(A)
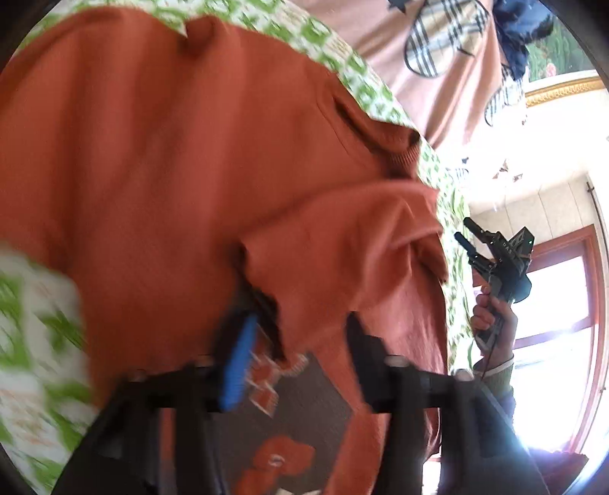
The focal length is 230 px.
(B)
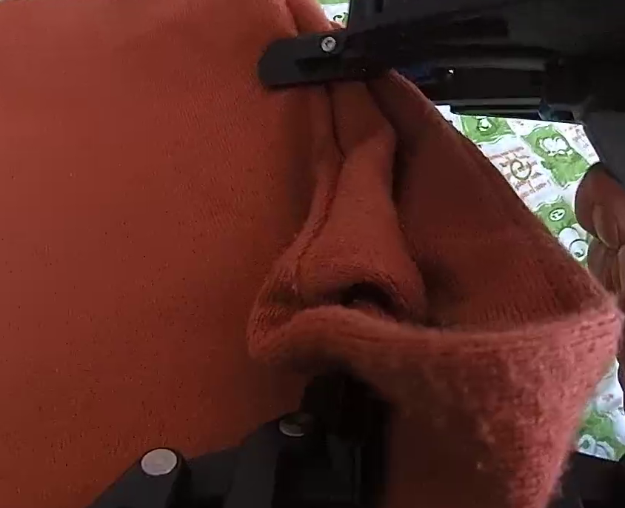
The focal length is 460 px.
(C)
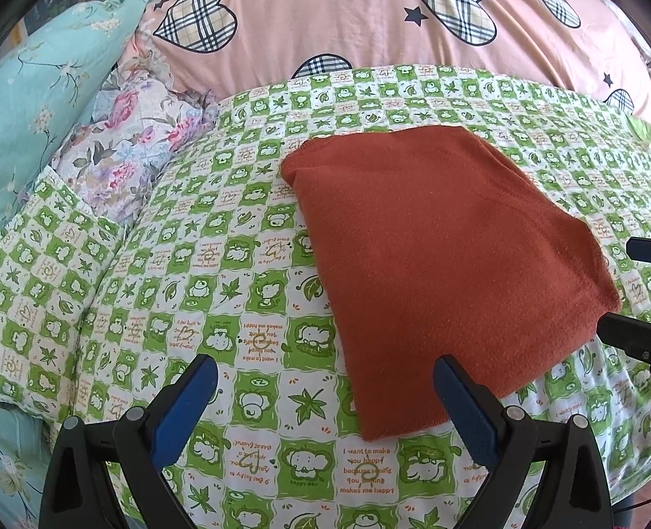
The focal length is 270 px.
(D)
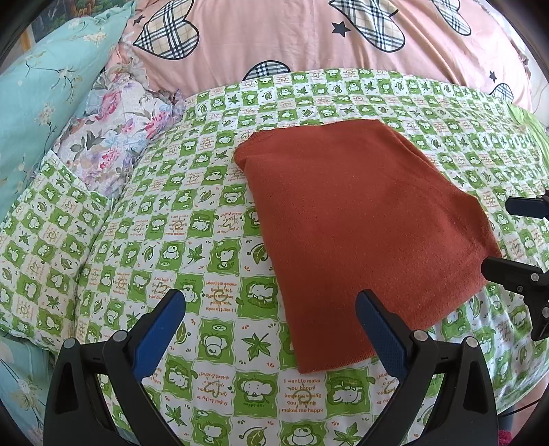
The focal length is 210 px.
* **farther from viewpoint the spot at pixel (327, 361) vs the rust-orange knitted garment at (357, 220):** the rust-orange knitted garment at (357, 220)
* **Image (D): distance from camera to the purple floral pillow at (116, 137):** 36.4 cm
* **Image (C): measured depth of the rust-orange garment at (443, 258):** 17.5 cm
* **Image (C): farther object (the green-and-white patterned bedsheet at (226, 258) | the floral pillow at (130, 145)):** the floral pillow
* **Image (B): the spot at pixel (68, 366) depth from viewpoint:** 12.3 cm
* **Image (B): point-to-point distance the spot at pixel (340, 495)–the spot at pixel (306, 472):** 0.9 cm
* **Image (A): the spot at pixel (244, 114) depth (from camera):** 12.7 cm
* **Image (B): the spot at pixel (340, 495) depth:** 7.2 cm
